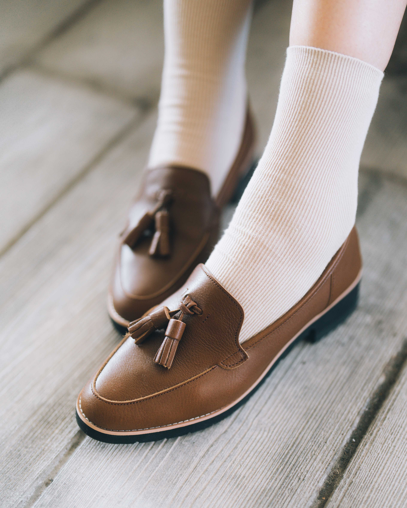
Between the leather tassel near [148, 218] and the loafer sole near [216, 416], the greater distance from the camera belongs to the leather tassel.
The depth at the cream ribbed sock near [299, 186] is 44 centimetres.
The direct distance between the cream ribbed sock near [299, 186] and the sock cuff near [331, 59] works out to 9 centimetres.
The depth at the brown leather loafer near [203, 356] is 43 centimetres.
The sock cuff sits 42 centimetres from the camera.
In the depth comparison of the spot at [187, 382] and the spot at [28, 165], the closer one is the spot at [187, 382].
The camera sees the spot at [73, 153] at a depth of 68 centimetres.
